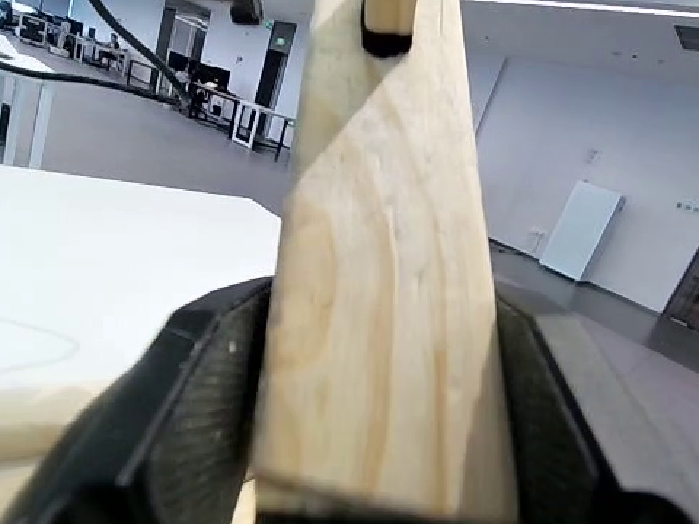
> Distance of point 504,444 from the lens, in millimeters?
around 69 mm
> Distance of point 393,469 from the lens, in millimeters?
around 67 mm
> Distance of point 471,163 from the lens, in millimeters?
around 88 mm
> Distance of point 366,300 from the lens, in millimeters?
around 78 mm
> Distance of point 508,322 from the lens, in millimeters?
around 76 mm
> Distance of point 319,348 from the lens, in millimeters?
around 75 mm
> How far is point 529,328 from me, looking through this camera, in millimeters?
around 70 mm
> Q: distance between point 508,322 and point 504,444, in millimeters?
around 20 mm
